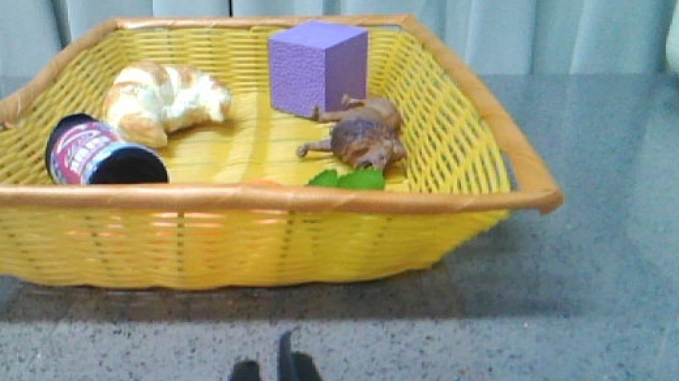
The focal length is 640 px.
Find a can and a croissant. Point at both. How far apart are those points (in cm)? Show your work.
Can: at (88, 152), depth ≈ 35.0 cm
Croissant: at (154, 99), depth ≈ 48.0 cm
Gap in the image plane ≈ 5.7 cm
Depth gap = 48.0 - 35.0 = 13.0 cm
Total distance = sqrt(gap in the image plane^2 + depth gap^2) = sqrt(5.7^2 + 13.0^2) = 14.2 cm
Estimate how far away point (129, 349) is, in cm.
27.4
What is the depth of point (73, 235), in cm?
27.2
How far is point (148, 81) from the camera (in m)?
0.48
